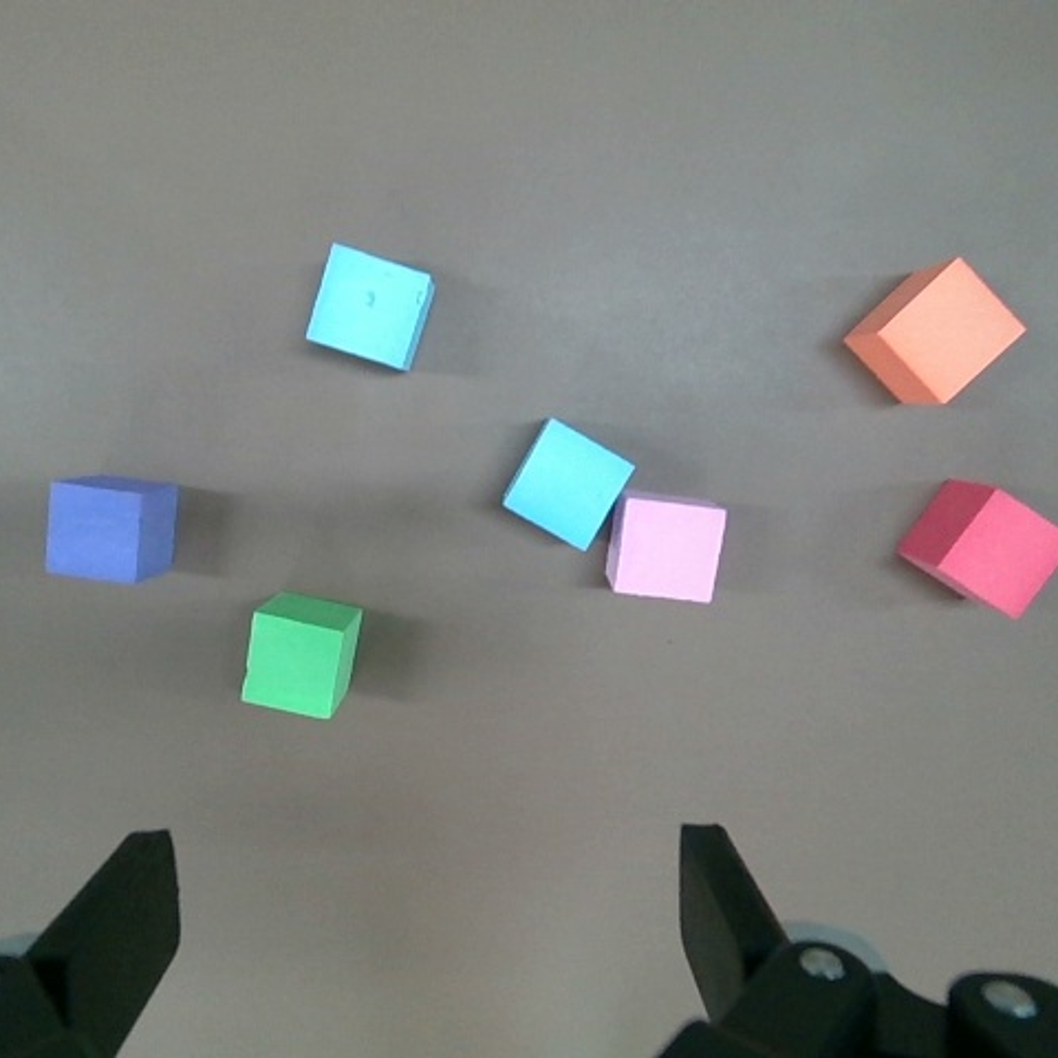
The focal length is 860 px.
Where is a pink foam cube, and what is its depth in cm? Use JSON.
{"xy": [988, 545], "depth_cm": 51.5}
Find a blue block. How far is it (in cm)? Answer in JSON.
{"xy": [565, 486], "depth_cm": 52.4}
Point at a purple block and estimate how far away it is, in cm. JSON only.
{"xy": [111, 523], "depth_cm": 53.4}
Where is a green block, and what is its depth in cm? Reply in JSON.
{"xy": [300, 651], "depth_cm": 52.8}
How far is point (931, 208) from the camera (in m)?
0.538
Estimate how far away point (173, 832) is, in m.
0.626
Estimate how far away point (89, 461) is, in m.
0.588
